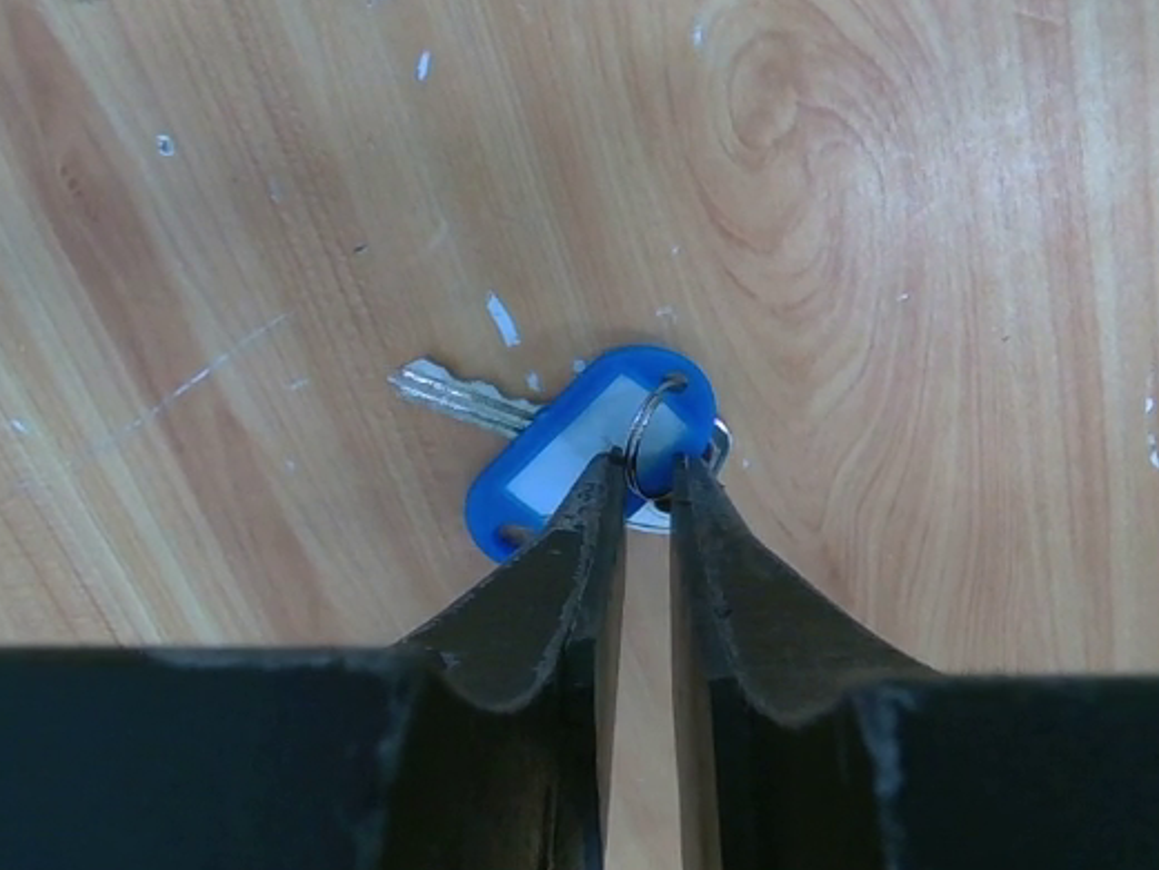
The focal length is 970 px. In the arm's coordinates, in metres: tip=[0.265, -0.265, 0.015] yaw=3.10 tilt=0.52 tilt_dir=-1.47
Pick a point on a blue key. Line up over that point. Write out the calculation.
Blue key: pixel (579, 428)
Where the gripper would land: (652, 457)
Offset right in the image ~ -0.011 m
Offset up in the image ~ 0.007 m
Image right, in the arm's axes = (cos(yaw), sin(yaw)) = (cos(3.10), sin(3.10)) = (-0.999, 0.042)
Image up, in the arm's axes = (-sin(yaw), cos(yaw)) = (-0.042, -0.999)
Move = offset right * image right + offset up * image up = -0.011 * (-0.999, 0.042) + 0.007 * (-0.042, -0.999) = (0.011, -0.007) m
New position = tip + move = (0.265, -0.265) + (0.011, -0.007) = (0.276, -0.272) m
Length of the move = sqrt(0.011**2 + (-0.007)**2) = 0.013 m
Lined up already (within 0.02 m)? 0.013 < 0.02, so yes
